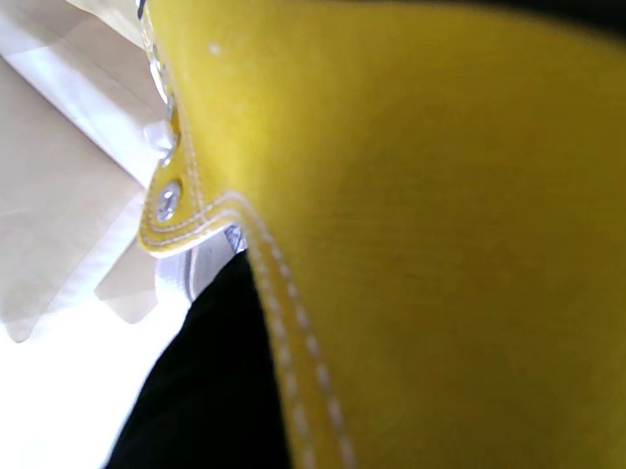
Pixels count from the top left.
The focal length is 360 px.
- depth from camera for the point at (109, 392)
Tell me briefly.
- Measured from the camera, the point at (109, 392) is 43.5 centimeters away.
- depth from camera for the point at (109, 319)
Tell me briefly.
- Measured from the camera, the point at (109, 319) is 44.9 centimeters away.
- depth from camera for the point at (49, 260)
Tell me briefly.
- Measured from the camera, the point at (49, 260) is 44.1 centimeters away.
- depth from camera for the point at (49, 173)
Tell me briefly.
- Measured from the camera, the point at (49, 173) is 46.4 centimeters away.
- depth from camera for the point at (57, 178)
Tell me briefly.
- Measured from the camera, the point at (57, 178) is 46.5 centimeters away.
